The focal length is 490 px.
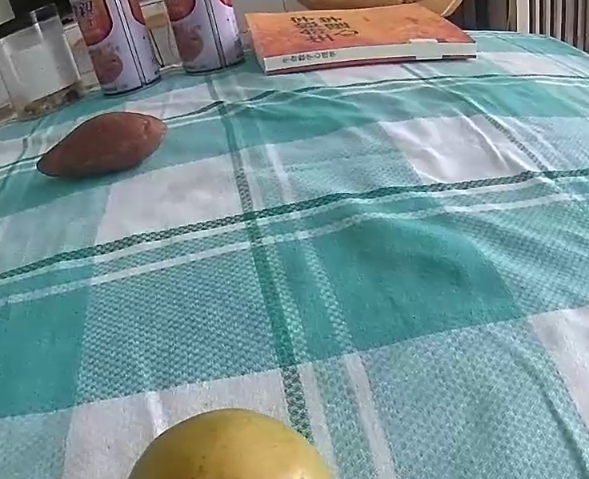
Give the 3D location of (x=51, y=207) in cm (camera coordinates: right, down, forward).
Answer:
(-15.0, -2.7, 28.5)

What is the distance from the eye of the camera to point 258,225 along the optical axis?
0.234 metres

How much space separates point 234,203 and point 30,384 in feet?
0.441

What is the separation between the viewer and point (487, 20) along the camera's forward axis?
2.126 m

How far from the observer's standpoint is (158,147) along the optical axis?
0.329 m

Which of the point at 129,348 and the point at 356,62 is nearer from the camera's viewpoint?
the point at 129,348

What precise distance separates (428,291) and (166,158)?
0.197 m

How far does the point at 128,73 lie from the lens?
0.457 meters

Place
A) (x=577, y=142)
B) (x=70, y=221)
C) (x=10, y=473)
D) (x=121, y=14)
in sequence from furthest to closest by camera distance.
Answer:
(x=121, y=14), (x=577, y=142), (x=70, y=221), (x=10, y=473)

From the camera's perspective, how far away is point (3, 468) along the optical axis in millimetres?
134

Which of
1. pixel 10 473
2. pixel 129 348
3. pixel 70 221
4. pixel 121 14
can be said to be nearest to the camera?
pixel 10 473

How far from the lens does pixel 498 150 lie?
0.916ft

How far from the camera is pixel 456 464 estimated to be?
0.417ft

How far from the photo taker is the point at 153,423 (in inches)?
5.80

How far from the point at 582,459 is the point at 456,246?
0.106m

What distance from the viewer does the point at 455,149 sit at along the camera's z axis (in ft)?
0.926

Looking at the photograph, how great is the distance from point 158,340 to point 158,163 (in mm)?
159

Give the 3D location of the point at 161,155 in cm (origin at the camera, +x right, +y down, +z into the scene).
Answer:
(-8.5, -5.8, 31.8)

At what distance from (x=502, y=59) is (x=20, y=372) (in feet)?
1.602

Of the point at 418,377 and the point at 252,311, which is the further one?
the point at 252,311

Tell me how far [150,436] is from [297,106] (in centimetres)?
27.3

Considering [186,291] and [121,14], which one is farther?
[121,14]

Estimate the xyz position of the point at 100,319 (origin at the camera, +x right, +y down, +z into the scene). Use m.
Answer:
(-0.081, 0.031, 0.193)
